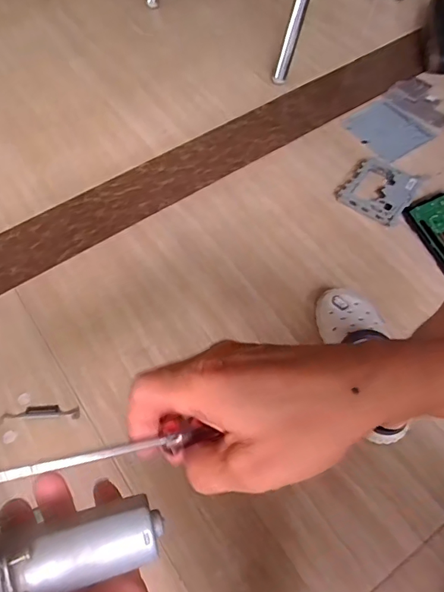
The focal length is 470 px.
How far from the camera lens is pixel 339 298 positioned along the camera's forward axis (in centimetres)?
84.6

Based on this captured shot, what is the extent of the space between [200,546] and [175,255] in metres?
0.541

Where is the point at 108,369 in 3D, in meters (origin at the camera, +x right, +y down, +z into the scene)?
(-0.207, 0.134, 0.859)

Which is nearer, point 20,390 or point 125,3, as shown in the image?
point 20,390

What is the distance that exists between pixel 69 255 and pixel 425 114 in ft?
2.898

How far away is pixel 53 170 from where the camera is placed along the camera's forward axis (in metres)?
1.139

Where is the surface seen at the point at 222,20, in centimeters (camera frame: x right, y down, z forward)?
(0.3, -80.6, 140.6)

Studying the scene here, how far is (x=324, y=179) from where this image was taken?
1.081 m

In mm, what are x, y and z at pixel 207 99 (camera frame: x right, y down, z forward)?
(-37, -503, 1224)

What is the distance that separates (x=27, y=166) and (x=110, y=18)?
60.2 cm

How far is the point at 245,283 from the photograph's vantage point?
94.1 cm

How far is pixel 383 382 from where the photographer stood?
22.2 centimetres

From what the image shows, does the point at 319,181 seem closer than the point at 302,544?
No

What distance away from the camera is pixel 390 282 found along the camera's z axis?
37.94 inches

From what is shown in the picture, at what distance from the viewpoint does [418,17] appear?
129.5cm

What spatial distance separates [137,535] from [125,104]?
120.5 centimetres

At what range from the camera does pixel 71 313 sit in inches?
36.83

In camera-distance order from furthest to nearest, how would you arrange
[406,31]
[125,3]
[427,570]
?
[125,3] > [406,31] > [427,570]

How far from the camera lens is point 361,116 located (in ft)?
3.691

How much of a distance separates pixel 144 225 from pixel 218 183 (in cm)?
20.0

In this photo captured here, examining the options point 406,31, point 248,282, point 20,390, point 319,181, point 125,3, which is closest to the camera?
point 20,390

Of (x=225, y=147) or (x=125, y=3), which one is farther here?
(x=125, y=3)

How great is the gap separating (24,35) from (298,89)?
78.9cm
